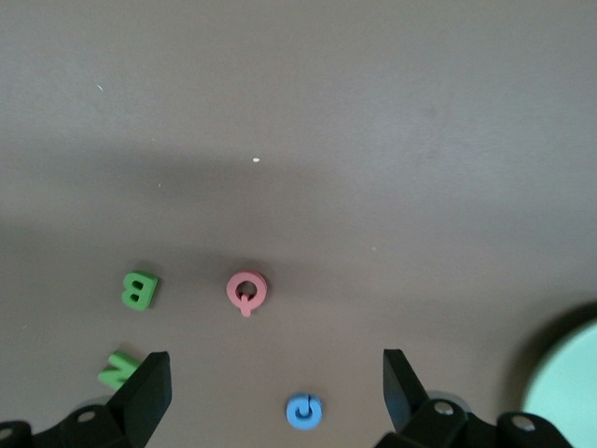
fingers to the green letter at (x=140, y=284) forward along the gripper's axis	0.144 m
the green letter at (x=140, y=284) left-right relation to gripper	left
